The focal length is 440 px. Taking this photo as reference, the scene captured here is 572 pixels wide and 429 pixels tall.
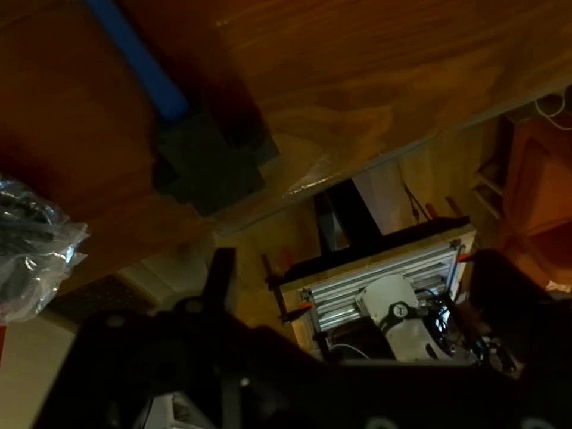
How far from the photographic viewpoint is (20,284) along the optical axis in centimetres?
35.1

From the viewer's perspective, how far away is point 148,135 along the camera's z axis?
13.92 inches

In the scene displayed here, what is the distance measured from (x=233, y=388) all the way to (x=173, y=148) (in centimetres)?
25.0

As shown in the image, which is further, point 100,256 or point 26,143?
point 100,256

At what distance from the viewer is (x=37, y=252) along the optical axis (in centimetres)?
33.9

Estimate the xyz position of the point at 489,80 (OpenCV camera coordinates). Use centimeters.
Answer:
(18.7, -12.4, 41.2)

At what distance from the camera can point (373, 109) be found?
0.401m

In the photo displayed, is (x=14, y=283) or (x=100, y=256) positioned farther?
(x=100, y=256)

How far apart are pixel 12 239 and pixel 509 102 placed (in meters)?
0.461

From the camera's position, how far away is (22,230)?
0.331m

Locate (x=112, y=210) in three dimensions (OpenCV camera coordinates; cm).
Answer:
(-16.4, -0.4, 40.6)

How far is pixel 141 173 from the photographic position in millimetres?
381

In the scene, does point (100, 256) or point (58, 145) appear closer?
point (58, 145)

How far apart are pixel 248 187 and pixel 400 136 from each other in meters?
0.166

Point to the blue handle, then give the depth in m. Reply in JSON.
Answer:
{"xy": [141, 59], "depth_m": 0.285}

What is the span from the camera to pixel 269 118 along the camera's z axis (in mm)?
377

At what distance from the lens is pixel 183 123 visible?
12.03 inches

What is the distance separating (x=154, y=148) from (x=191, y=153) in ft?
0.184
